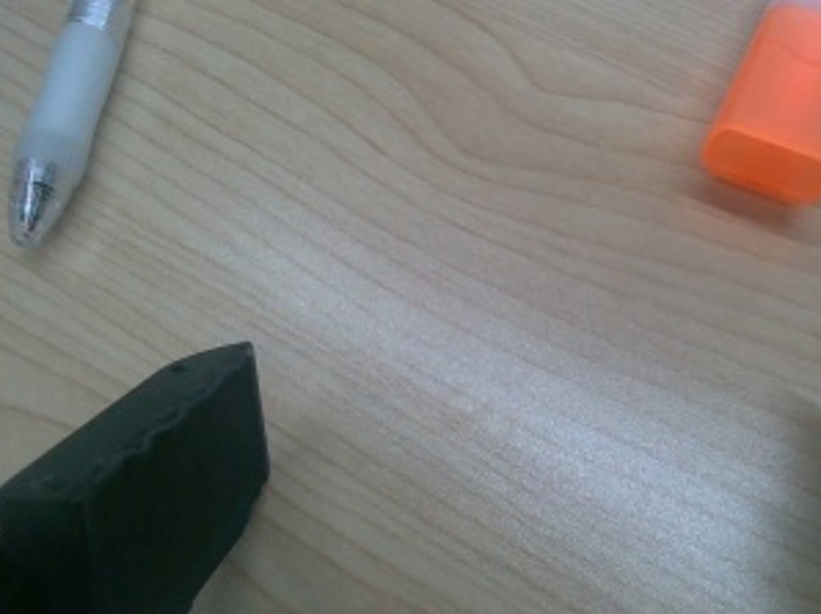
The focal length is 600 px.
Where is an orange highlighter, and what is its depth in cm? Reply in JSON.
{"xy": [797, 94], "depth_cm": 11.1}
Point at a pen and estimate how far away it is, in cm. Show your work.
Position in the image: (67, 94)
Edge pixels: (31, 108), (94, 128)
Size in pixels = √((94 - 31)² + (128 - 108)²) = 66 px
True size ≈ 1.3 cm
Depth = focal length · true size / size in pixels = 600 · 1.3 / 66 = 11.8 cm
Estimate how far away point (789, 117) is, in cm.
10.8
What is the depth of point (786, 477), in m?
0.096
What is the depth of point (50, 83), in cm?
12.5
